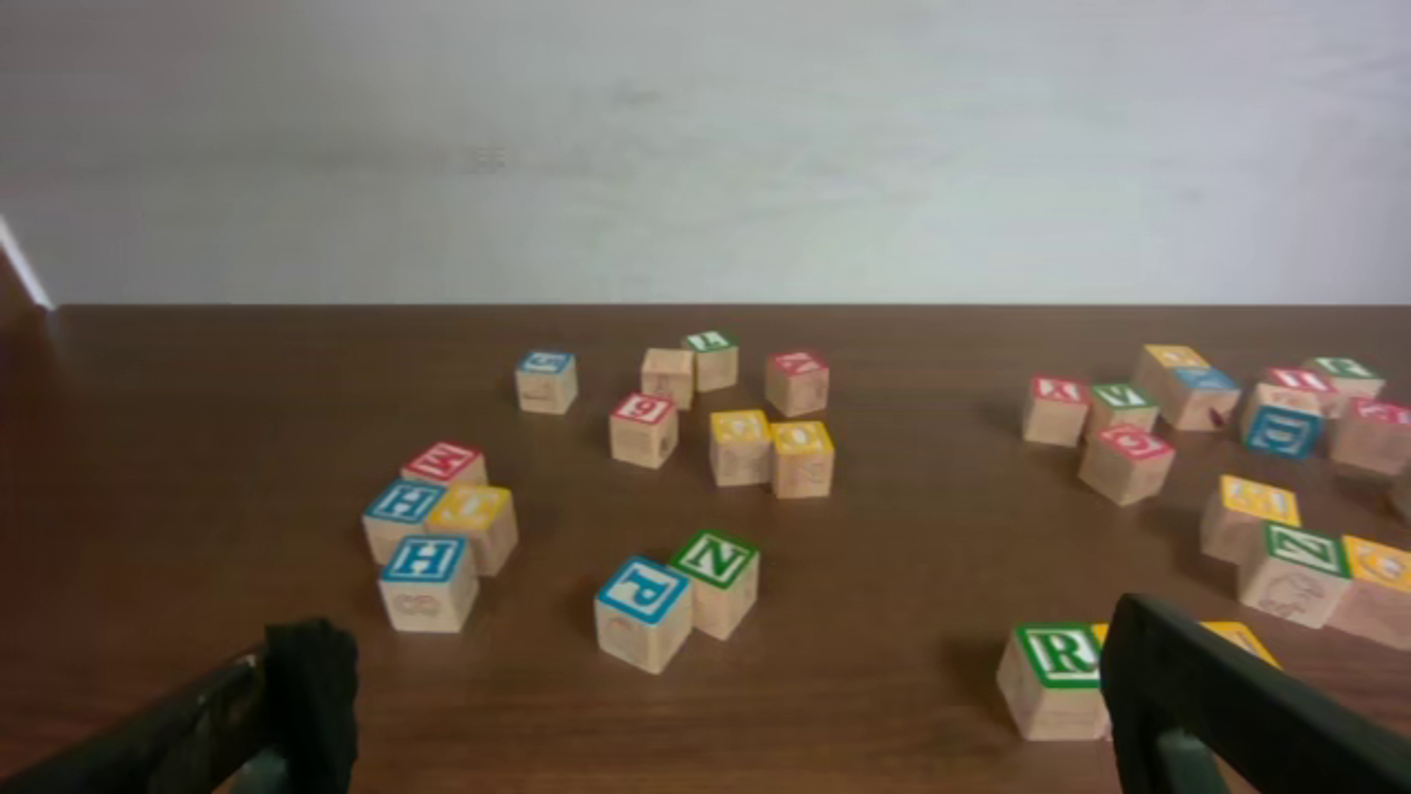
1. In an upside-down mirrored copy of this picture, flipped only top to bottom, which half holds the blue-faced cube seen at (428, 583): left or right?
A. left B. right
A.
2. Seen through the back of a slide of this image, which side holds the blue-faced cube seen at (428, 583), right or left?
A. right B. left
A.
